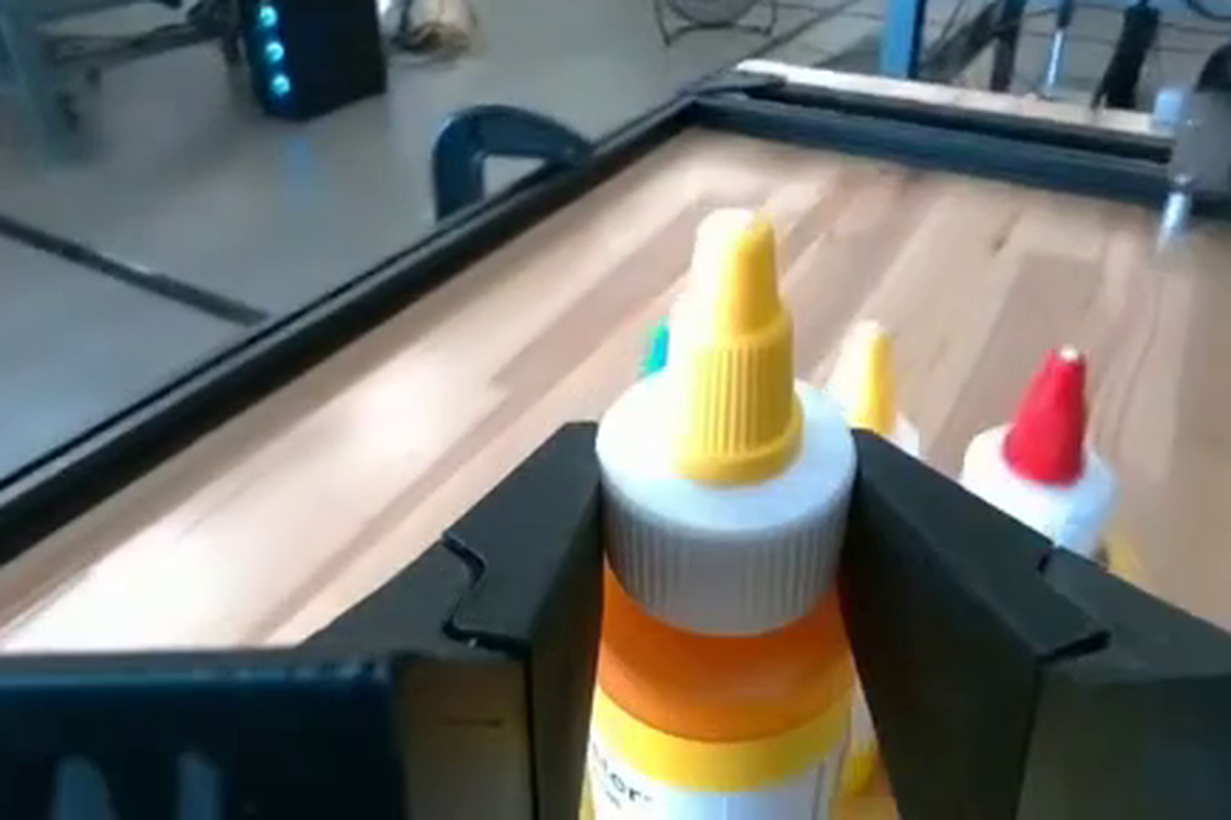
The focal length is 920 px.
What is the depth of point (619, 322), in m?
0.425
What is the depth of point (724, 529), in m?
0.084
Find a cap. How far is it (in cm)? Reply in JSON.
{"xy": [1048, 438], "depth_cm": 16.3}
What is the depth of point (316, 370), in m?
0.395
